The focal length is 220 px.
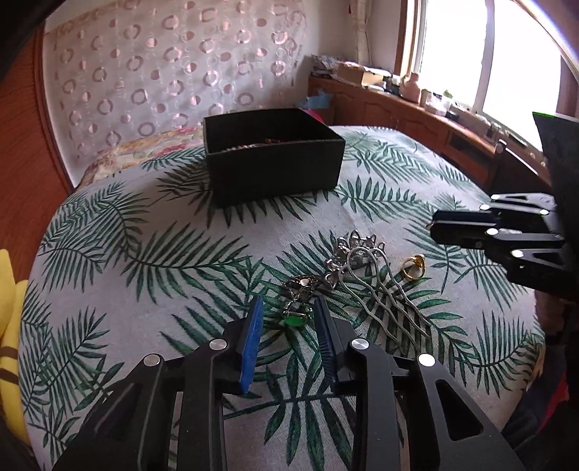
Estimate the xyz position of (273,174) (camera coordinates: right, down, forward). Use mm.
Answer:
(-14, -64, 190)

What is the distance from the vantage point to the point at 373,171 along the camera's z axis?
264 millimetres

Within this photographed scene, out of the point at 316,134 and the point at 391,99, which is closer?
the point at 316,134

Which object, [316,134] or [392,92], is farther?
[392,92]

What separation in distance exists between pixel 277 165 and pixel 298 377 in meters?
0.163

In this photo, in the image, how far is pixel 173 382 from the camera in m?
0.057

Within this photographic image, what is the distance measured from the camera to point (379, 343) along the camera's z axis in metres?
0.123

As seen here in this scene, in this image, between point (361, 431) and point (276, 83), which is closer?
point (361, 431)

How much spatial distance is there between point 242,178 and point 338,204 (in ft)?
0.312

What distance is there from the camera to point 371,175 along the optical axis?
10.07 inches

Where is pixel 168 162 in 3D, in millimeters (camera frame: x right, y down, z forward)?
(-170, -119, 265)

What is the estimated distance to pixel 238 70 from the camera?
1463 mm

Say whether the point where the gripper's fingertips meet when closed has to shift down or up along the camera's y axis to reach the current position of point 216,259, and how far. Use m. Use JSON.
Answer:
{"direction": "up", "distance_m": 0.025}

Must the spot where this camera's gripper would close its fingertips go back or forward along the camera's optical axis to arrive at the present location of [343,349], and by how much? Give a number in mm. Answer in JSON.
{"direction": "back", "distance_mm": 55}

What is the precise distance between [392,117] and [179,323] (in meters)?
1.627

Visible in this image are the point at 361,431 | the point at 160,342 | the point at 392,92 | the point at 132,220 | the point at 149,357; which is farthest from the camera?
the point at 392,92

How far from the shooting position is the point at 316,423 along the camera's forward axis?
9.2 centimetres

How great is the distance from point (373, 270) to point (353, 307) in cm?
3.8

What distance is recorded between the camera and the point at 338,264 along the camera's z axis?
0.504 feet

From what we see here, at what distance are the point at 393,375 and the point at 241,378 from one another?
0.052m

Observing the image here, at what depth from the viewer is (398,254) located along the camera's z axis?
0.173 m

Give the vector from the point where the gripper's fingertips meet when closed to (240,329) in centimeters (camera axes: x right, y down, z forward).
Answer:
(-2.0, 0.1, -4.1)

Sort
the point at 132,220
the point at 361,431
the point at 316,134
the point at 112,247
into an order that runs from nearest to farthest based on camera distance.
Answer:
the point at 361,431 → the point at 112,247 → the point at 132,220 → the point at 316,134

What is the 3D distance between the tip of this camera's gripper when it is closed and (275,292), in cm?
1.9

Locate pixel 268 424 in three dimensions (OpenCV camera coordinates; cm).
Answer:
(-1.1, 9.5, 9.0)

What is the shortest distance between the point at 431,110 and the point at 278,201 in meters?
1.454

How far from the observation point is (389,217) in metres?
0.204
